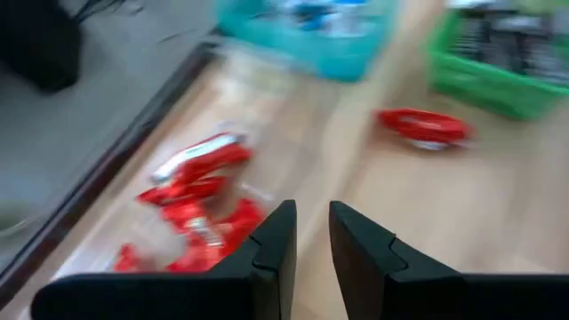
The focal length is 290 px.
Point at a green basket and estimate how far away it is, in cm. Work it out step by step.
Location: (514, 94)
Opposite edges: (430, 39), (541, 115)
Apparent size = sqrt((541 - 430)^2 + (115 - 39)^2) = 135 px
True size: about 10.7 cm
Distance = focal length * true size / apparent size = 290 * 10.7 / 135 = 23.0 cm
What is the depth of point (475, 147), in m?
0.247
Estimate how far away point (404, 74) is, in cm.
29.8
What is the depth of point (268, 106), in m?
0.320
